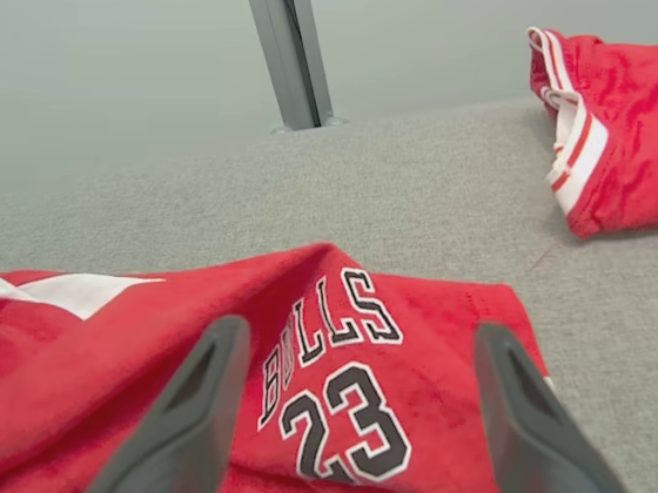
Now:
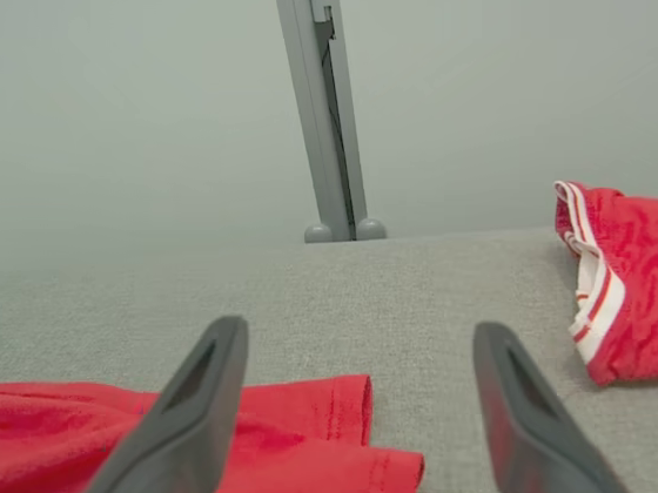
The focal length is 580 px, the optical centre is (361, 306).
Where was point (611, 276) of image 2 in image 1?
[592, 122]
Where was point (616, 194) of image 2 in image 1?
[596, 41]
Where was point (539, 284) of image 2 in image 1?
[515, 148]
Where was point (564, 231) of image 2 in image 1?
[540, 86]
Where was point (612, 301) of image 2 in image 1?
[593, 146]
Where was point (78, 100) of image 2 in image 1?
[2, 1]
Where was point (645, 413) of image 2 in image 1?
[633, 264]
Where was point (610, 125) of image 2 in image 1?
out of view
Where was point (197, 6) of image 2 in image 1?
out of view
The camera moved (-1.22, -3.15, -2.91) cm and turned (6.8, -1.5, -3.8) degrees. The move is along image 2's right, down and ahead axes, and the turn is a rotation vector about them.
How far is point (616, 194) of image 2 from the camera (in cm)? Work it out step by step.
Same point in image 1: (596, 41)
Lens distortion: small
With the camera's turn undone = (596, 41) rotated by (-6.8, 1.5, 3.8) degrees = (617, 134)
Parallax in y = 134 − 194 = -60 px
Pixels from centre = 134 − 306 = -172 px
Depth = (focal length × move down − pixels from centre × move ahead) / parallax = (580 × (-3.15) − (-172) × (-2.91)) / (-60) = (-1827 − 500.52) / (-60) = -2327.52 / (-60) = 38.8 cm
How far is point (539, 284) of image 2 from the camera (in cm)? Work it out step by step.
Same point in image 1: (515, 148)
Lens distortion: small
With the camera's turn undone = (515, 148) rotated by (-6.8, 1.5, 3.8) degrees = (535, 230)
Parallax in y = 230 − 284 = -54 px
Pixels from centre = 230 − 306 = -76 px
Depth = (focal length × move down − pixels from centre × move ahead) / parallax = (580 × (-3.15) − (-76) × (-2.91)) / (-54) = (-1827 − 221.16) / (-54) = -2048.16 / (-54) = 37.9 cm
